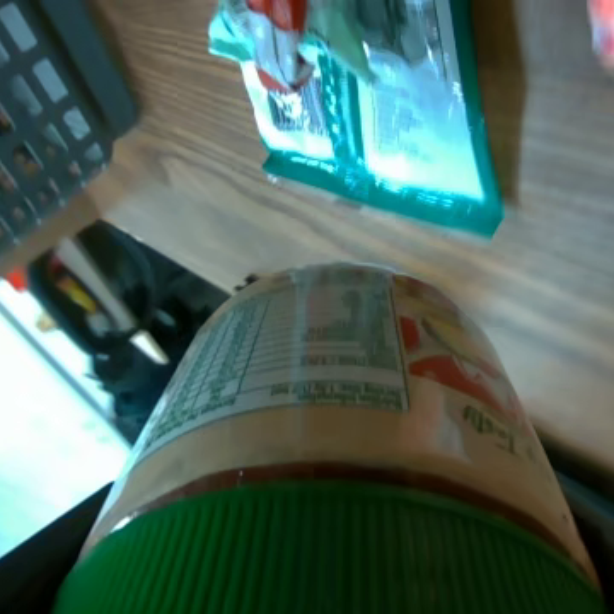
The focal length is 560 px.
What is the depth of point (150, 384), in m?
2.391
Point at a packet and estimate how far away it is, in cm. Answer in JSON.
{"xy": [359, 65], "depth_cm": 20.6}
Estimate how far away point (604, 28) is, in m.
0.137
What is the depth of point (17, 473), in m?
2.639
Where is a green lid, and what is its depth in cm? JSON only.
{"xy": [275, 546], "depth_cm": 5.6}
